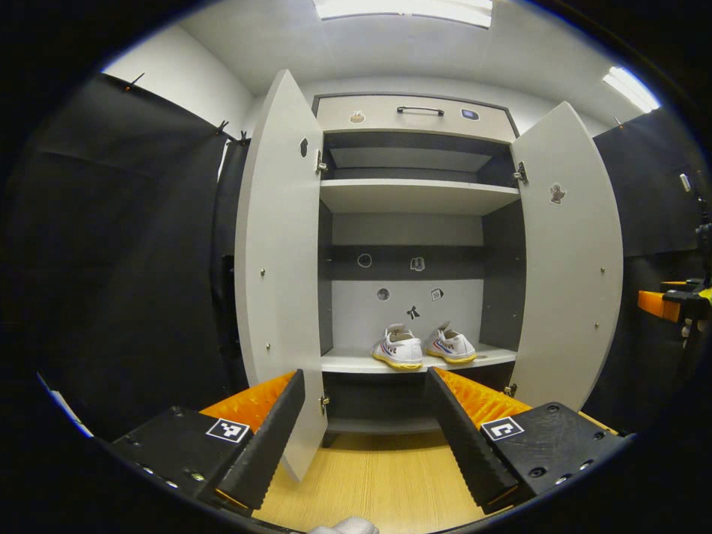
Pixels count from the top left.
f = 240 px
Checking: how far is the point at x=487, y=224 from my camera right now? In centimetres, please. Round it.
Roughly 65 centimetres.
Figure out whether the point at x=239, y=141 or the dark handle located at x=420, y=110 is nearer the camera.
The dark handle located at x=420, y=110.
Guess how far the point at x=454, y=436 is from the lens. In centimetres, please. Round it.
Roughly 8 centimetres.
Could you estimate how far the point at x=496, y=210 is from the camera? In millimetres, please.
Roughly 587 millimetres.
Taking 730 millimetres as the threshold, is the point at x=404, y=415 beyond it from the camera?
No.
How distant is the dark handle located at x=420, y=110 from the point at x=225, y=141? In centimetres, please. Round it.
Roughly 96 centimetres.
